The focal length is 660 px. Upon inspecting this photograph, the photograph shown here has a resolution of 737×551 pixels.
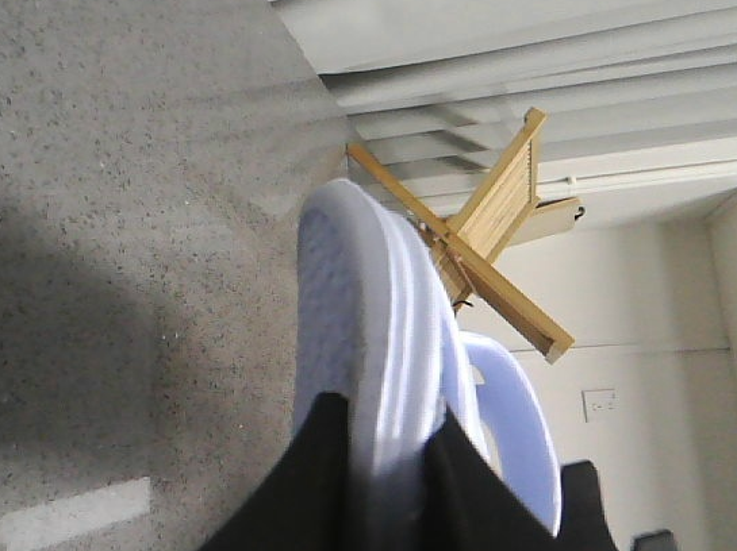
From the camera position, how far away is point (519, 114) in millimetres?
1031

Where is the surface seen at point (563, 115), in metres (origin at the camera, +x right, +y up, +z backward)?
(0.311, 0.256, -1.054)

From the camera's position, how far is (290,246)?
666 millimetres

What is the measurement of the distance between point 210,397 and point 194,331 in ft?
0.16

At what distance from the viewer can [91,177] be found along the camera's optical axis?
0.36 metres

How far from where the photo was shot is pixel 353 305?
11.3 cm

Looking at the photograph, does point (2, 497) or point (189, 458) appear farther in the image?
point (189, 458)

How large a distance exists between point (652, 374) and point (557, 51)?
128.3 cm

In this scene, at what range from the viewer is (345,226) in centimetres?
12.4

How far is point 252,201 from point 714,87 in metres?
0.78

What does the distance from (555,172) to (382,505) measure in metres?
1.29

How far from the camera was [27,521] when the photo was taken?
0.971 ft

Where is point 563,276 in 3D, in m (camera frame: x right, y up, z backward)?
(0.568, -0.002, -1.934)

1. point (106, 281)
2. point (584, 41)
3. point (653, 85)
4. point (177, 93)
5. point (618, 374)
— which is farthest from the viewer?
point (618, 374)

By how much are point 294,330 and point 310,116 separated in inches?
10.37

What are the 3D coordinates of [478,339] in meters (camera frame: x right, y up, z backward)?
(0.036, -0.021, -0.221)

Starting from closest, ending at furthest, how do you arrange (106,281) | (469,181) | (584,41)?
(106,281), (584,41), (469,181)

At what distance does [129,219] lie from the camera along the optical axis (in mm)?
390

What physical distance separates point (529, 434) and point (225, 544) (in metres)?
0.16

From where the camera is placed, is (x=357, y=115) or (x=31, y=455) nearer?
(x=31, y=455)

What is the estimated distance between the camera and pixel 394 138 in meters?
1.09

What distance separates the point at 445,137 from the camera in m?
1.10

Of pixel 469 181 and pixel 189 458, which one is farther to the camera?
pixel 469 181
